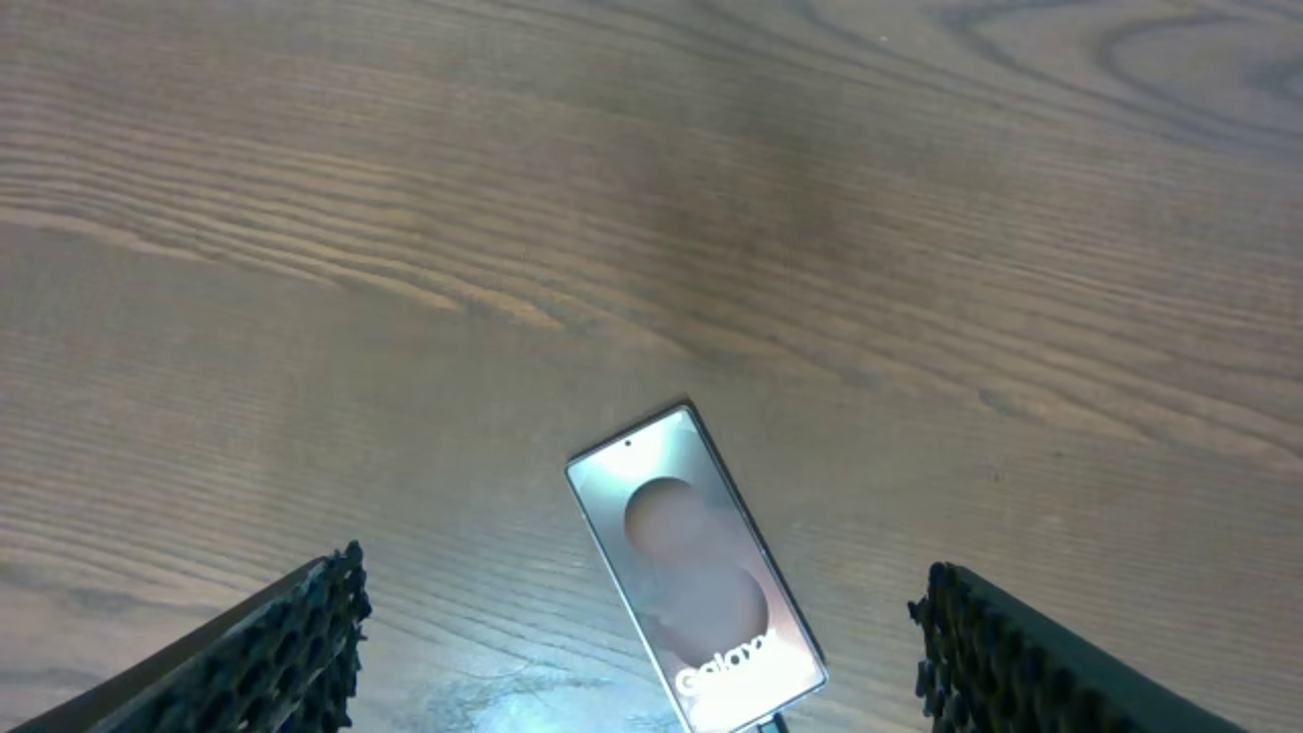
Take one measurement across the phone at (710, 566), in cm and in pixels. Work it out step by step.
Actual size ≈ 8.0 cm
Edge pixels: (627, 608), (762, 541)
Apparent size = sqrt((762 - 627)^2 + (608 - 541)^2) = 151 px
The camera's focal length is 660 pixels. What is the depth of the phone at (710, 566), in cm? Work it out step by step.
Depth = focal length * actual size / apparent size = 660 * 8.0 / 151 = 35.0 cm
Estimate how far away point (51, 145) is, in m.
0.405
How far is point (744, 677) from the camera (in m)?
0.346
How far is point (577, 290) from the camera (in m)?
0.389
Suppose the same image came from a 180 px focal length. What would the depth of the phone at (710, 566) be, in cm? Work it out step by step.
Depth = focal length * actual size / apparent size = 180 * 8.0 / 151 = 9.5 cm
